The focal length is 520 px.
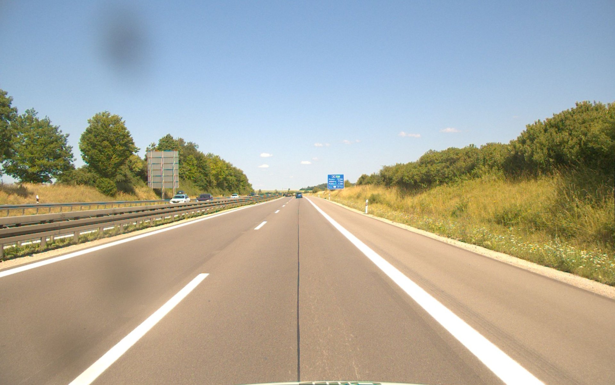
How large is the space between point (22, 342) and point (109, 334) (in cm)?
83

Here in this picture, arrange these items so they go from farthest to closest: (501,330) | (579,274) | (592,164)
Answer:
1. (592,164)
2. (579,274)
3. (501,330)

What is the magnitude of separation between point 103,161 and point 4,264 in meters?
55.8

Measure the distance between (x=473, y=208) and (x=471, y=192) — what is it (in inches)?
144

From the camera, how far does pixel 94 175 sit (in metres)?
72.8

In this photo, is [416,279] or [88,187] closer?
[416,279]

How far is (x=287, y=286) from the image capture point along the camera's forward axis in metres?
8.42

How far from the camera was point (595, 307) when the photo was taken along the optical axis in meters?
7.13

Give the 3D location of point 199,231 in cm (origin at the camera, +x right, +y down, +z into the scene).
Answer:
(-434, 153, 1979)

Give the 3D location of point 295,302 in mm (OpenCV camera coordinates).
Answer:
(-234, 1497, 7224)

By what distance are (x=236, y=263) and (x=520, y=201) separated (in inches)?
561

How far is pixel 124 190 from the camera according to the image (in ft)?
235

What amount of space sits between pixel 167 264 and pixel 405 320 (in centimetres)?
631

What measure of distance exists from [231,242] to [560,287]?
31.7 ft

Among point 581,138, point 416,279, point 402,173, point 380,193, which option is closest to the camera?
point 416,279

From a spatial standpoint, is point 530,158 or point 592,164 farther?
point 530,158

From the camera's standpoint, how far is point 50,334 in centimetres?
558

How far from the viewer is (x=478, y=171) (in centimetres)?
3296

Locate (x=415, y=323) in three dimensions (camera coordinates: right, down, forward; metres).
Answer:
(1.22, 1.51, 6.11)

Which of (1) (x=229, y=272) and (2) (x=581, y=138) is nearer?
(1) (x=229, y=272)

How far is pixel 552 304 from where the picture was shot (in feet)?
23.8

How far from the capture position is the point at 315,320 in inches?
243

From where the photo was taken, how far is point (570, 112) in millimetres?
25378
